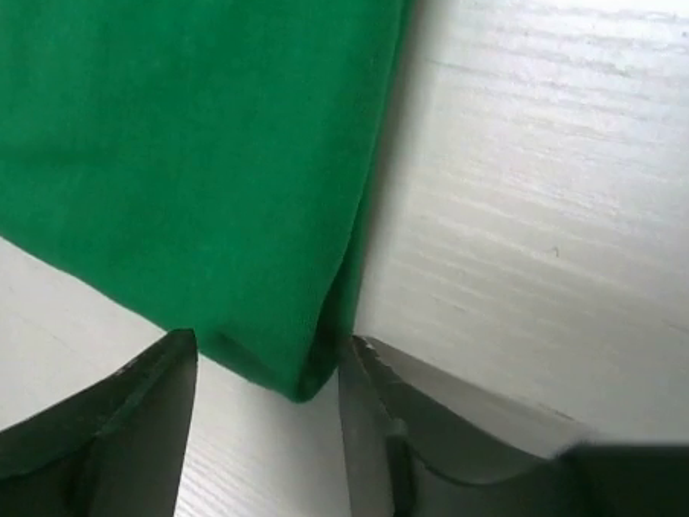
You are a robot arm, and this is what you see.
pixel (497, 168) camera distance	13.1 centimeters
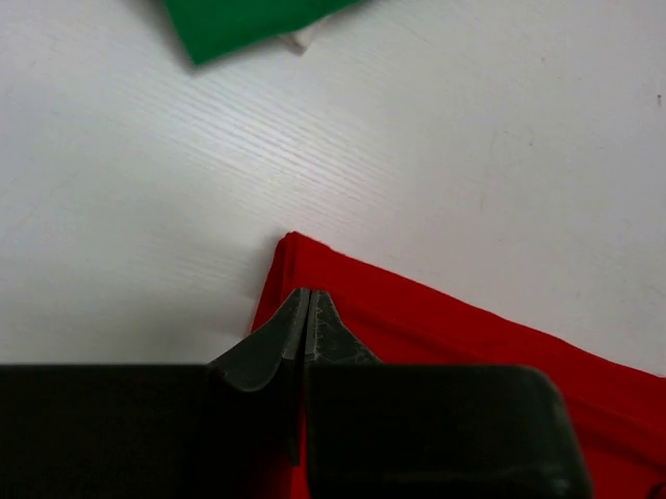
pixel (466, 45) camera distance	26.5 centimeters
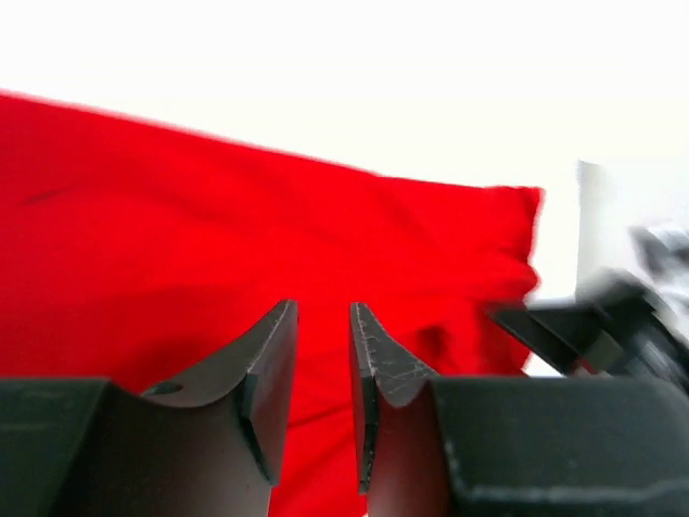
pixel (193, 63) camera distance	18.5 centimeters
